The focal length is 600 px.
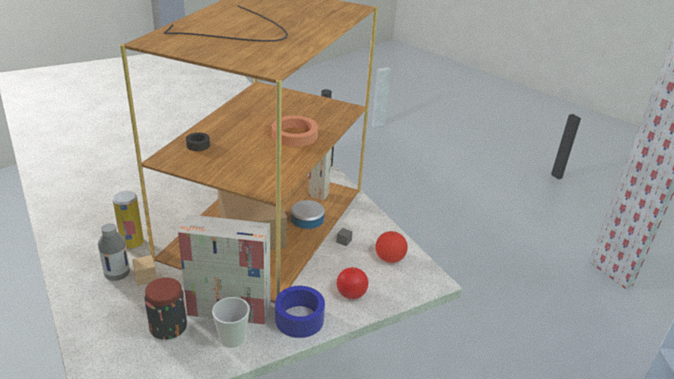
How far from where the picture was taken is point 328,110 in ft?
4.847

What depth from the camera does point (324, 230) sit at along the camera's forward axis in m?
1.486

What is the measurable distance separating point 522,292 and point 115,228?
1.835m

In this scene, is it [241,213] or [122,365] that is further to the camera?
[241,213]

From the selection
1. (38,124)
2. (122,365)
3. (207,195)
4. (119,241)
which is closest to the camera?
(122,365)

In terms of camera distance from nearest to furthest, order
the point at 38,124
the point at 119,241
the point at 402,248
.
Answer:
the point at 119,241 → the point at 402,248 → the point at 38,124

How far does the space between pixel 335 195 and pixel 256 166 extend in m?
0.414

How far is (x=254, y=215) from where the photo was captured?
1370 mm

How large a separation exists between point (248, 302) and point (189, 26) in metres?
0.561

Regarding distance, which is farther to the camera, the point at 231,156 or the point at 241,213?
the point at 241,213

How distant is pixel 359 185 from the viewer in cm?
163.5

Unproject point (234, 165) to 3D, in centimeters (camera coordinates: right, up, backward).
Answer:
(-21.3, 4.9, -123.8)

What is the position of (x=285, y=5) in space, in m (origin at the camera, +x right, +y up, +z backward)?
(-0.115, 0.412, -1.339)

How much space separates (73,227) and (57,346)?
93.8cm

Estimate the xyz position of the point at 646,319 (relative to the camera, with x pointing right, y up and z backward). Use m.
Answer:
(1.271, -0.533, -2.456)

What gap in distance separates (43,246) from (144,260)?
0.908 ft

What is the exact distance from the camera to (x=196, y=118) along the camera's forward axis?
1959 mm

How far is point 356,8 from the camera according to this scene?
53.18 inches

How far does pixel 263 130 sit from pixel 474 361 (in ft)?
4.367

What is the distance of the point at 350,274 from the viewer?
1269 millimetres

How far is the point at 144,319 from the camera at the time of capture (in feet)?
3.982

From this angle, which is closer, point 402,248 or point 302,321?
point 302,321

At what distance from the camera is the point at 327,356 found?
219.7cm
